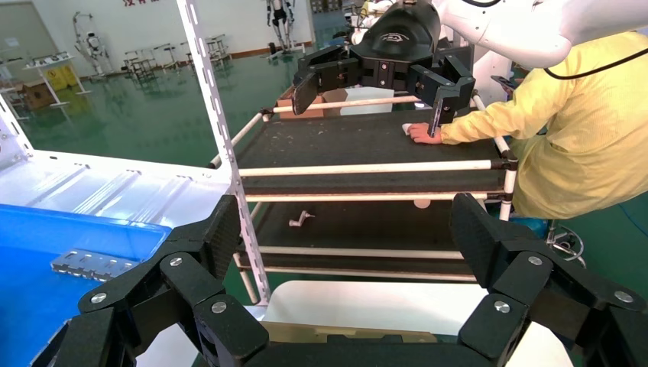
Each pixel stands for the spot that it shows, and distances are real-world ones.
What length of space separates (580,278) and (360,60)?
0.812ft

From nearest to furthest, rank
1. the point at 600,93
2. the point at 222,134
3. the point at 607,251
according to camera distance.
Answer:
the point at 222,134
the point at 600,93
the point at 607,251

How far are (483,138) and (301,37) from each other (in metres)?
5.807

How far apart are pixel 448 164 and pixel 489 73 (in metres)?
0.886

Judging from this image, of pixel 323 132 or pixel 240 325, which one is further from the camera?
pixel 323 132

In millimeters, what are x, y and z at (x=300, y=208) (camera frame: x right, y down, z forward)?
(-117, 100, 1610)

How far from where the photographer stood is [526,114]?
1.004m

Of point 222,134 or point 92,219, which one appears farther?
point 222,134

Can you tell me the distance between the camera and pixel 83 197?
61.5 cm

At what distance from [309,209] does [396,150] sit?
0.550 meters

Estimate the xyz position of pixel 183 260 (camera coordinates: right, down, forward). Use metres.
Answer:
(-0.045, 0.023, 0.106)

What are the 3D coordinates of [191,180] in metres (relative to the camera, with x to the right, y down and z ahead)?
(-0.273, -0.015, 0.679)

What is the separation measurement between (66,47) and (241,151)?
6.795 meters

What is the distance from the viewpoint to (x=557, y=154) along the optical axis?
1.026m

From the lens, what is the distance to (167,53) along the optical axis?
20.413 ft

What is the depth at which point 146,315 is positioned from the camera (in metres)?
0.097

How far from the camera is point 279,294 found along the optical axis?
774mm

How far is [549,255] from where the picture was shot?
10.8 cm

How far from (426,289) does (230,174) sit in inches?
20.45

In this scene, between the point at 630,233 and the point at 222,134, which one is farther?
the point at 630,233

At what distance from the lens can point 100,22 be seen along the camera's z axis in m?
5.827

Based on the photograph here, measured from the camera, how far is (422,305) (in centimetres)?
74.4

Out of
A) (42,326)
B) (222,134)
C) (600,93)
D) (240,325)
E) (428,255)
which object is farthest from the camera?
(428,255)
